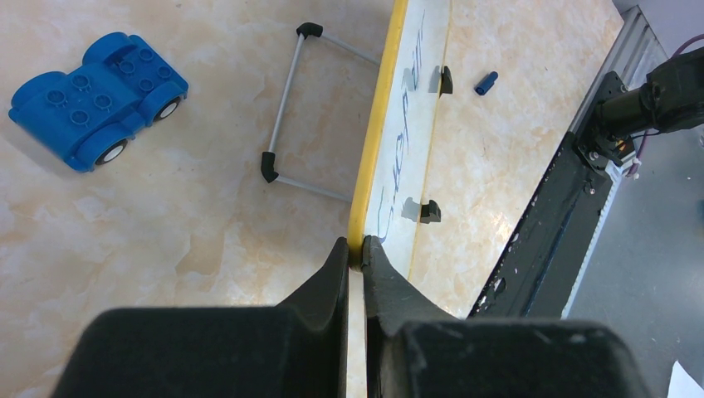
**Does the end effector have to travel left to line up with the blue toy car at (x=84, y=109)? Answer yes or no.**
Yes.

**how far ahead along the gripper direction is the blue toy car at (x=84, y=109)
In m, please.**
Looks like 0.100m.

